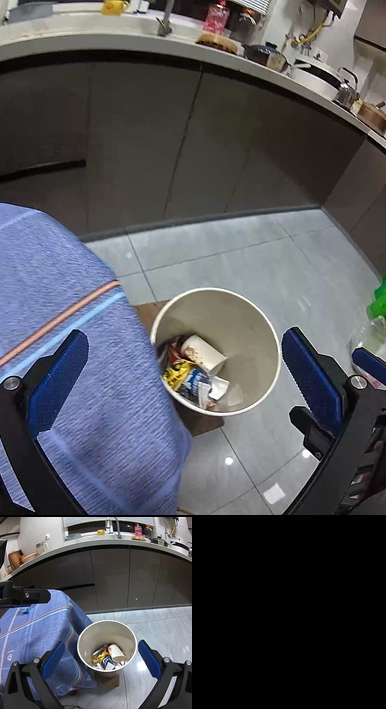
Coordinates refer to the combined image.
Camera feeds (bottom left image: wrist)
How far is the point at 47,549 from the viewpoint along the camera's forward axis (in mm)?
895

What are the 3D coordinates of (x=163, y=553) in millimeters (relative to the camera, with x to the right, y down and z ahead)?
(637, -587, 547)

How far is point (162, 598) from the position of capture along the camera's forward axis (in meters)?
0.898

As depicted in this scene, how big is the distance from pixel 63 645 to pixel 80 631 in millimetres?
316

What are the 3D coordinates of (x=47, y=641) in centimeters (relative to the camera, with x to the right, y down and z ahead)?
(-11.7, 6.7, 19.0)

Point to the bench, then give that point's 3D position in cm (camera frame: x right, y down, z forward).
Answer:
(32, 635), at (-18.7, 6.3, 21.2)

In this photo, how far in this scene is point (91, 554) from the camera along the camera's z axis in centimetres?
64.7

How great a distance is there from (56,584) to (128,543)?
2.525ft

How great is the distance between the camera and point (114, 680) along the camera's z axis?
0.360 m

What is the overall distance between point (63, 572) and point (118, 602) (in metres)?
0.656

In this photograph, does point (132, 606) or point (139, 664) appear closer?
point (139, 664)

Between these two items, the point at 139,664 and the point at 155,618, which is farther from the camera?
the point at 155,618

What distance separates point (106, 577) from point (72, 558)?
1.193 ft

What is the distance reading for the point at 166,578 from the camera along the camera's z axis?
2.370ft

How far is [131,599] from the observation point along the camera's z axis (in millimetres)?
942

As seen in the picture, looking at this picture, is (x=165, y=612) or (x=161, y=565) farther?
(x=165, y=612)

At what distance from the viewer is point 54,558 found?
653 mm

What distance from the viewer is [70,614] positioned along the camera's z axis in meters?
0.316
